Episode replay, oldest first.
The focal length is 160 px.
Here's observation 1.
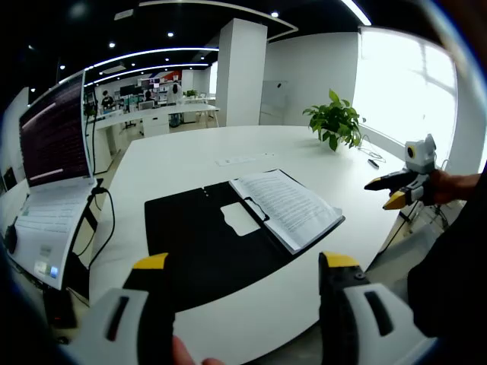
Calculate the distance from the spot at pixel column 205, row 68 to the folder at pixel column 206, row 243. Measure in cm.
792.0
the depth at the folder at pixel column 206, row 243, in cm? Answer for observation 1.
31.3
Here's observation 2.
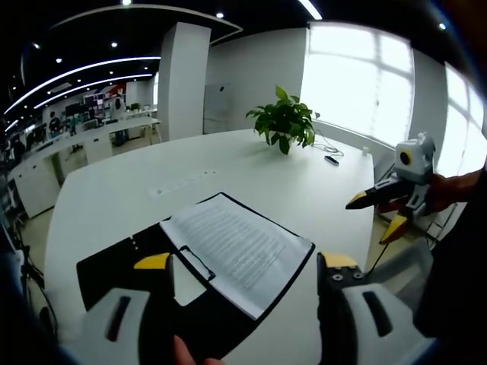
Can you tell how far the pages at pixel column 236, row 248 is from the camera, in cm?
31.2
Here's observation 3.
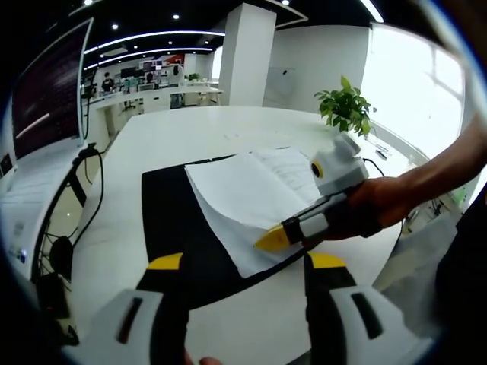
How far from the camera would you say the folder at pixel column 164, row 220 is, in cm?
24.5
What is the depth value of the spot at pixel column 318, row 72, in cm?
216.6
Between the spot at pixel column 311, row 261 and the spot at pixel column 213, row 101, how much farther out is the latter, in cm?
434.0
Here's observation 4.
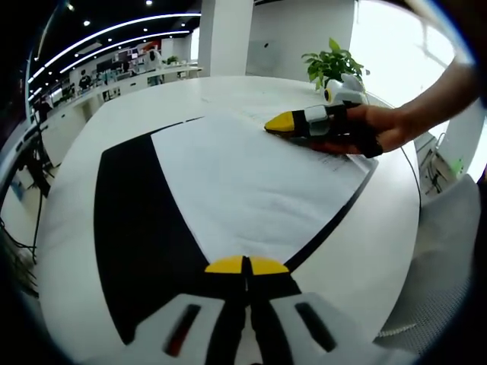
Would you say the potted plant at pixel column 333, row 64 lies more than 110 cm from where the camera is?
No.
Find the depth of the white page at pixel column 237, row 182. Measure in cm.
18.3
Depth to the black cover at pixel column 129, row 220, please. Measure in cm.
13.3
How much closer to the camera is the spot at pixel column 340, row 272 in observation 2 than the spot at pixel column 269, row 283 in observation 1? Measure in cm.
17.6
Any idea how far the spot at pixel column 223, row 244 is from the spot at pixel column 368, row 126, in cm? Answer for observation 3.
103.1
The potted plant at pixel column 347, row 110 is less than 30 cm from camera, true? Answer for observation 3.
No.
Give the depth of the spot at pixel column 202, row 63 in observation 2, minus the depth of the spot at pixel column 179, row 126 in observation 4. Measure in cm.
199.3
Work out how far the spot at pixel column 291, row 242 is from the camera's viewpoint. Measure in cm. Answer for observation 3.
18.7
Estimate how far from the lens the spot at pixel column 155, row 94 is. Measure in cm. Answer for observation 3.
174.7
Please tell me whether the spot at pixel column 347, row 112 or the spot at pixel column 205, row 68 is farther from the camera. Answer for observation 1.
spot at pixel column 205, row 68
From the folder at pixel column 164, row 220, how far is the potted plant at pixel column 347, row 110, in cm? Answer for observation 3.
99.0
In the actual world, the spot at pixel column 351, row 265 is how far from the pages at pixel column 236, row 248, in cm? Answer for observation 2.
26.8
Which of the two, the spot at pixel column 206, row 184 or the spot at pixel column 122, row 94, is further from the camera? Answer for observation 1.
spot at pixel column 122, row 94
